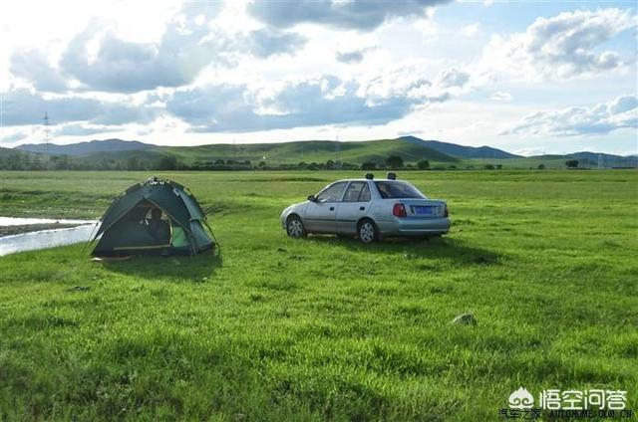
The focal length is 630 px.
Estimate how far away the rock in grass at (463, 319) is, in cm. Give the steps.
Endpoints: (451, 320), (476, 320)
Actual size ≈ 32.4 cm
Apparent size = 476 − 451 = 25 px
Depth = focal length × actual size / apparent size = 630 × 32.4 / 25 = 816.5 cm
